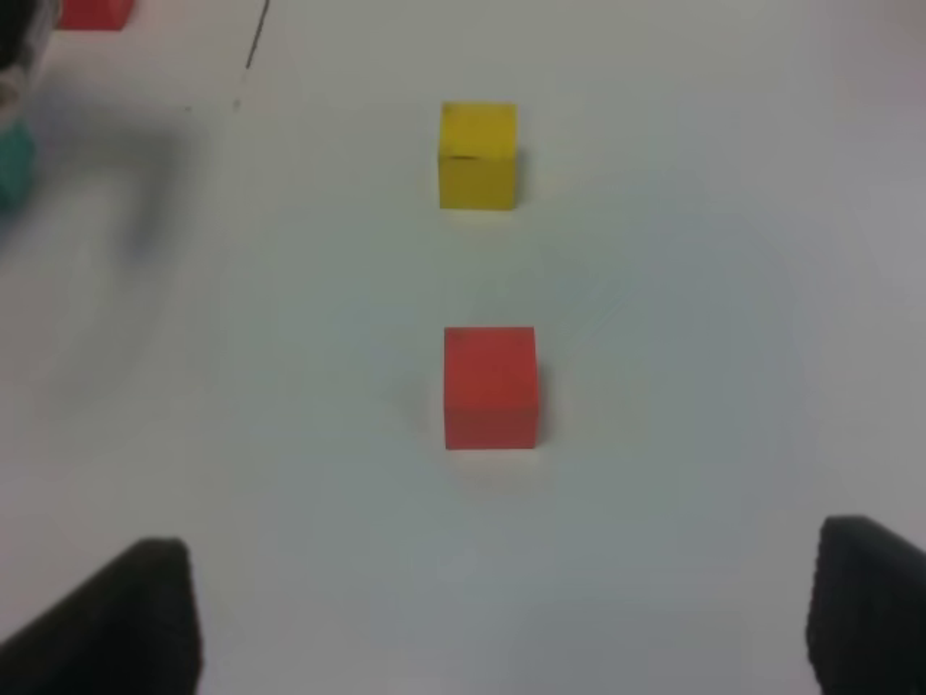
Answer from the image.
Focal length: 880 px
1. For someone standing opposite the camera and facing it, is the red cube near (489, 362) to their left or right of the teal block near (18, 148)?
Left
2. From the camera, which is not to the left of the other, the red cube near (489, 362) or the teal block near (18, 148)?
The red cube
